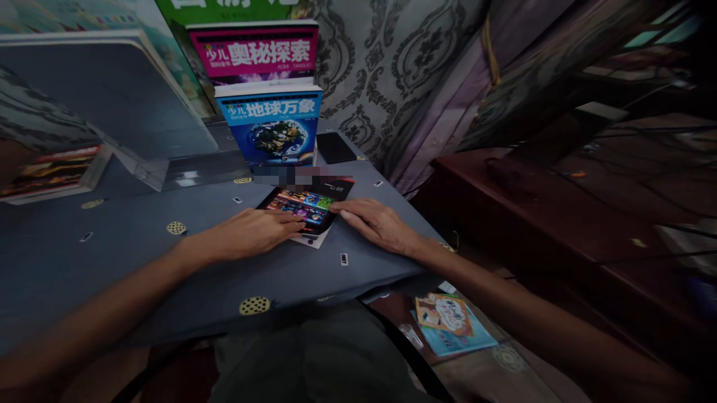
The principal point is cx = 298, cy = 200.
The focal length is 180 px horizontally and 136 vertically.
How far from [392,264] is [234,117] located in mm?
377

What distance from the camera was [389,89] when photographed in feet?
2.044

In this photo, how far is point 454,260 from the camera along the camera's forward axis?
22.9cm

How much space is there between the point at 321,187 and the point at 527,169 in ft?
1.484

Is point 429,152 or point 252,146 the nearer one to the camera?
point 252,146

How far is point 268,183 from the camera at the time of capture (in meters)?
0.387

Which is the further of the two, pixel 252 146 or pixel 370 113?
pixel 370 113

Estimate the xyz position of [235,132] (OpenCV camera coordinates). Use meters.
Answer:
(-0.105, -0.149, 0.292)

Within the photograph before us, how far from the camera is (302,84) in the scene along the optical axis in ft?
0.863

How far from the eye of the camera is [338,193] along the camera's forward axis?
354 millimetres

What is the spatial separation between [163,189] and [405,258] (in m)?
0.508

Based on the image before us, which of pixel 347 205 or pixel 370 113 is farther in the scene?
pixel 370 113

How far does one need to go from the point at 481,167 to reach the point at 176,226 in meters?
0.647

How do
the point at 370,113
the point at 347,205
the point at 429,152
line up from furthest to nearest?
the point at 429,152 → the point at 370,113 → the point at 347,205

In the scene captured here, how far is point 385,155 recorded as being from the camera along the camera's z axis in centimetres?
93.9

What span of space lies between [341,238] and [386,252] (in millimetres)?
72

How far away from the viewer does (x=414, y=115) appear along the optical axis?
29.02 inches

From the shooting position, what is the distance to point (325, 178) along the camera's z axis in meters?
0.384

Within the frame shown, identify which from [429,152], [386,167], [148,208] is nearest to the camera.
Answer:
[148,208]

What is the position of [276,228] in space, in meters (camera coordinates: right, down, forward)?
(-0.028, 0.045, 0.218)

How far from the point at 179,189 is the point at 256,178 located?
0.172m

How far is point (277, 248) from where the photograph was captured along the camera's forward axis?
0.942 ft

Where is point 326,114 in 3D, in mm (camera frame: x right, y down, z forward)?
(103, -422, 646)
